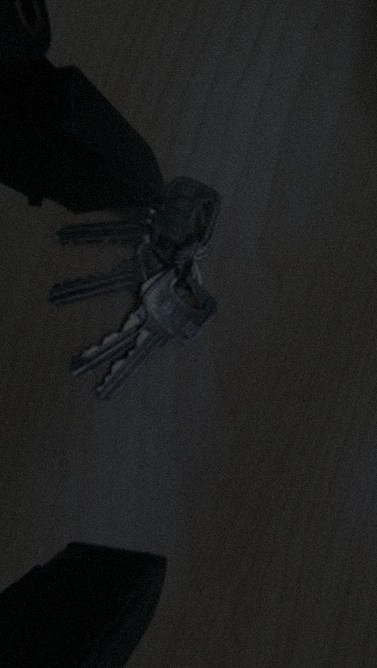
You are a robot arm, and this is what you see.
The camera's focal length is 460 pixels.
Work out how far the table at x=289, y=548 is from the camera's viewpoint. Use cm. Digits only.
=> 17.8
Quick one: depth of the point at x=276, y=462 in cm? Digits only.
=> 17.4
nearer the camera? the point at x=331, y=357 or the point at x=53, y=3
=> point at x=53, y=3
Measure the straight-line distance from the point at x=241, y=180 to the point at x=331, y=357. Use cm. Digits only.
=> 7.5
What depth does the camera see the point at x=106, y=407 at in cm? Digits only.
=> 15.6
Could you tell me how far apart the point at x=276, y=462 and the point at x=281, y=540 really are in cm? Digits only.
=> 3.1
